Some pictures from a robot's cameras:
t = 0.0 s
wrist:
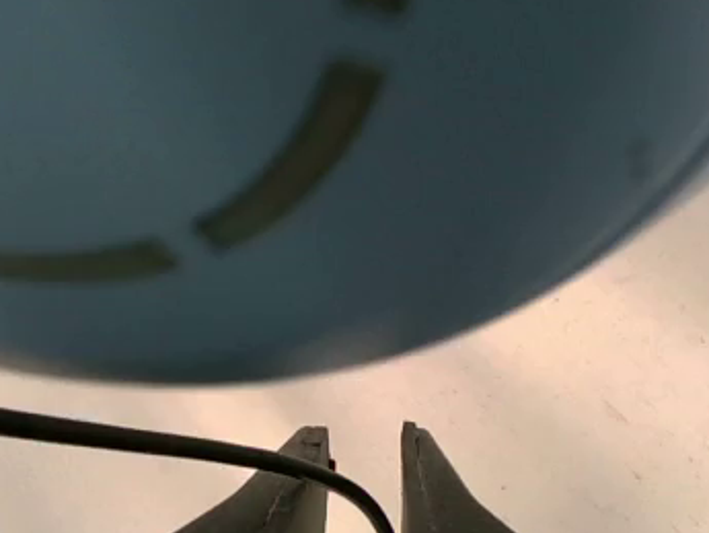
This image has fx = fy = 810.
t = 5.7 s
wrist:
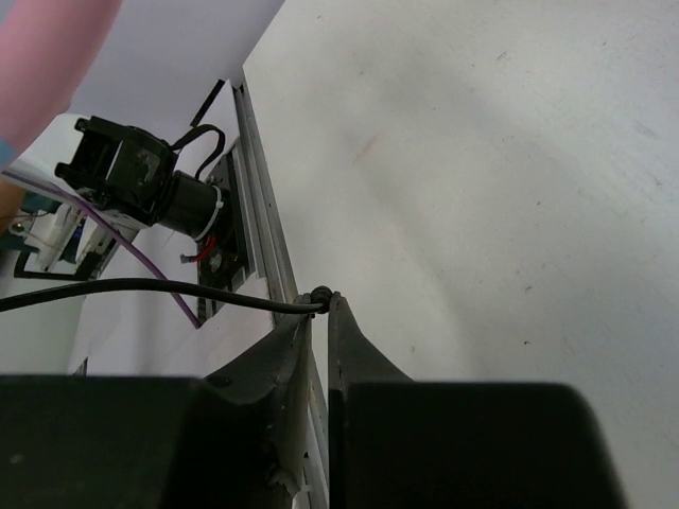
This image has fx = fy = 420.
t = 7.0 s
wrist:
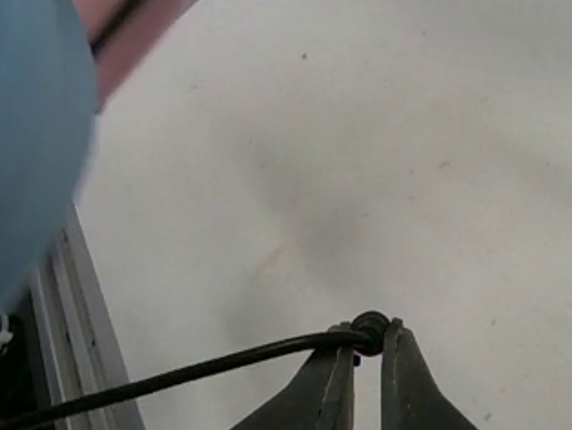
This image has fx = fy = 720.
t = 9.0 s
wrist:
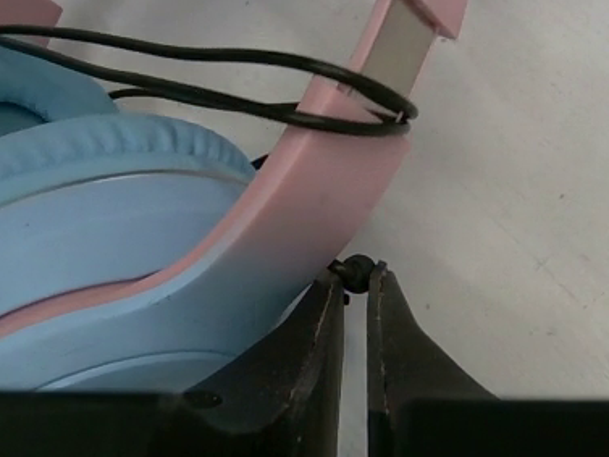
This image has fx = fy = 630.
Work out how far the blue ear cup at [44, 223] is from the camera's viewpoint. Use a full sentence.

The z-distance from the camera to the blue ear cup at [44, 223] is 0.12 metres.

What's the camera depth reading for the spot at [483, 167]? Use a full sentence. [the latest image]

The spot at [483, 167] has a depth from the camera of 0.19 metres.

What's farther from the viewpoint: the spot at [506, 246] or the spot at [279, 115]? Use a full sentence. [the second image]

As for the spot at [506, 246] and the spot at [279, 115], the farther away is the spot at [279, 115].

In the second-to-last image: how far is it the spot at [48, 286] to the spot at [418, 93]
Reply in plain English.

Straight-line distance, the spot at [48, 286] to the spot at [418, 93]: 0.32 metres.

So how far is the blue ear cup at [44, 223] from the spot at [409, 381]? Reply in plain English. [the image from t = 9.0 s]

Straight-line distance, the blue ear cup at [44, 223] to the spot at [409, 381]: 0.07 metres.

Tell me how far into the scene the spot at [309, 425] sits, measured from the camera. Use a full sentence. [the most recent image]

The spot at [309, 425] has a depth from the camera of 0.08 metres.

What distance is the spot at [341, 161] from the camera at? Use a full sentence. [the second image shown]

Measured from the camera, the spot at [341, 161] is 0.33 metres away.

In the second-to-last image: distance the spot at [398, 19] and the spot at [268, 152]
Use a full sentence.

The 3D distance between the spot at [398, 19] and the spot at [268, 152] comes to 0.12 metres.

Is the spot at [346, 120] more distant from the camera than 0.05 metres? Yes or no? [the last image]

yes

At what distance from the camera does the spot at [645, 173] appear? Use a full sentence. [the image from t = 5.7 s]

Looking through the camera, the spot at [645, 173] is about 0.16 metres away.

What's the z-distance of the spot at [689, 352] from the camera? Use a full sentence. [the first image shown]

The z-distance from the camera to the spot at [689, 352] is 0.29 metres.

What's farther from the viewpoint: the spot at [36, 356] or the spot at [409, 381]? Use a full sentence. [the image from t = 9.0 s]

Of the spot at [36, 356] and the spot at [409, 381], the one with the larger depth is the spot at [36, 356].

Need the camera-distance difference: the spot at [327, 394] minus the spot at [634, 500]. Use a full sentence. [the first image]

How much farther the spot at [327, 394] is than the spot at [634, 500] from the camera: 0.06 metres.

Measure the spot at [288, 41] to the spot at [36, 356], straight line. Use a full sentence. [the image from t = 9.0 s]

The distance of the spot at [288, 41] from the spot at [36, 356] is about 0.15 metres.

